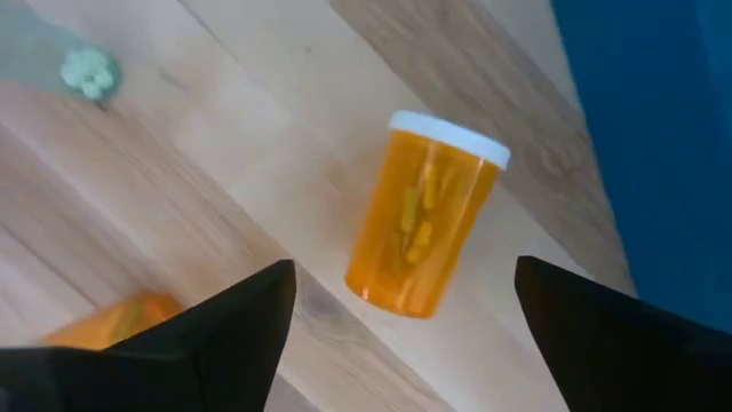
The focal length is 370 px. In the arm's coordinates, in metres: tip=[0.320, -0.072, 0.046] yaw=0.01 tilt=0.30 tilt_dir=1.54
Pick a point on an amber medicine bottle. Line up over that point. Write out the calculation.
Amber medicine bottle: at (426, 214)
Spot straight below the gripper: (397, 260)
Error right in the picture: about 0.010 m
Error up in the picture: about 0.016 m
Picture right, in the arm's axes = (cos(yaw), sin(yaw)) = (cos(0.01), sin(0.01)) = (1.000, 0.010)
Picture up, in the arm's axes = (-sin(yaw), cos(yaw)) = (-0.010, 1.000)
Move = error right * picture right + error up * picture up = 0.010 * (1.000, 0.010) + 0.016 * (-0.010, 1.000) = (0.010, 0.016) m
Target = tip + move = (0.320, -0.072) + (0.010, 0.016) = (0.330, -0.056) m
Distance to move = sqrt(0.010^2 + 0.016^2) = 0.019 m
Lined up already (within 0.02 m)? 0.019 < 0.02, so yes
